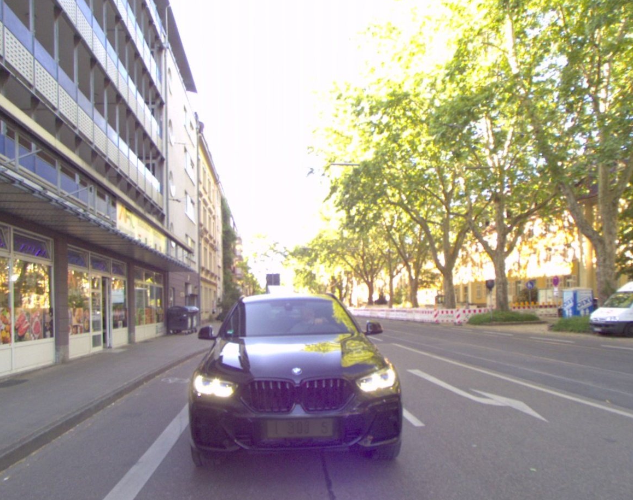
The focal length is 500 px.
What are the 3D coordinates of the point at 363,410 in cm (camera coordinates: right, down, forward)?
(40, 140, 424)

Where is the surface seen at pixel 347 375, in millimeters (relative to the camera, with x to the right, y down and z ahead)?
(256, 1089, 4221)

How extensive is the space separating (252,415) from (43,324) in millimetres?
8868

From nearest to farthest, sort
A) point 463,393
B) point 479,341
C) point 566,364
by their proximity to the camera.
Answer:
point 463,393
point 566,364
point 479,341

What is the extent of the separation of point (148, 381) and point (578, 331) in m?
20.7

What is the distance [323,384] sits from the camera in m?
4.11

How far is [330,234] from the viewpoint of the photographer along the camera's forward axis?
74.0 metres

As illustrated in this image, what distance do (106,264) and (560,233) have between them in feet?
146

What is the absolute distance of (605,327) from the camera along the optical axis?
837 inches

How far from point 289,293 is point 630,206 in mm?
23734

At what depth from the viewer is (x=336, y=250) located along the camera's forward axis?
74347 mm

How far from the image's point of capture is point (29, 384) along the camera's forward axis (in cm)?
927

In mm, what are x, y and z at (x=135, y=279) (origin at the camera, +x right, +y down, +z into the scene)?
(-7036, 1185, 18903)

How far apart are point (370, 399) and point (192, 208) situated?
31044mm

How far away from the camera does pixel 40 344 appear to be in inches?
418

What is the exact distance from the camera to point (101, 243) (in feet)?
41.9

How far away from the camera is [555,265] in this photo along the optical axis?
4923 cm

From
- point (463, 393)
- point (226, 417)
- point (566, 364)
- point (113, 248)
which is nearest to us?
point (226, 417)

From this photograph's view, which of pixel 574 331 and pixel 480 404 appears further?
pixel 574 331

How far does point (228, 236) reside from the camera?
2286 inches

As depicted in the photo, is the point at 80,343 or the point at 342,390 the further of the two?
the point at 80,343

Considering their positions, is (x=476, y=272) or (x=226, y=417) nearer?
(x=226, y=417)

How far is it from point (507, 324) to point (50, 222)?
30.1m
